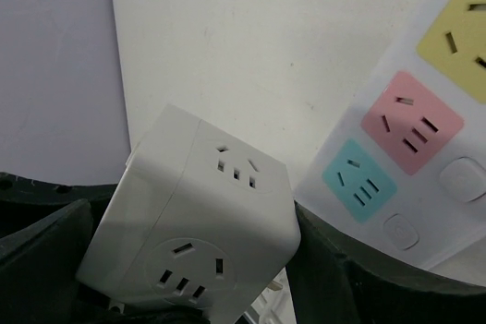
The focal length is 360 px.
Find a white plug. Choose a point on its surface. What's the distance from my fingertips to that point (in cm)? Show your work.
Where the fingertips would meet: at (184, 207), depth ≈ 14.9 cm
White plug: at (197, 231), depth ≈ 11.4 cm
Forward = object depth − fingertip depth = 11.4 − 14.9 = -3.5 cm
Right of the fingertips ≈ 0.5 cm
Down from the fingertips ≈ 0.3 cm
Total distance = √(forward² + right² + down²) = √((-3.5)² + 0.5² + 0.3²) = 3.5 cm
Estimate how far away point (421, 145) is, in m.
0.149
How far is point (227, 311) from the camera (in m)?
0.127
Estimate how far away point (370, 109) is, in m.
0.166
